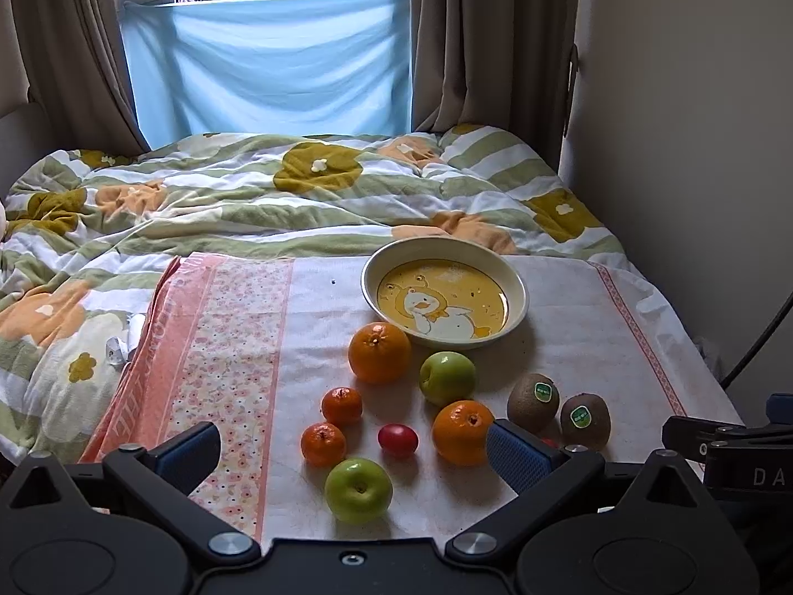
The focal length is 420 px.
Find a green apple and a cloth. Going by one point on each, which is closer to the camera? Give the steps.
Green apple: at (357, 485), depth ~ 29.0 cm
Cloth: at (493, 14), depth ~ 100.5 cm
Compare the depths: 29.0 < 100.5
Answer: green apple
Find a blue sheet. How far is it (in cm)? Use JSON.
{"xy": [296, 64], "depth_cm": 136.9}
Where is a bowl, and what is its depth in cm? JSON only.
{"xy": [394, 254], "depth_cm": 52.8}
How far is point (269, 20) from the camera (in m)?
1.23
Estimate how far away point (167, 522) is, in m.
0.07
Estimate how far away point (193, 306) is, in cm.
49.9
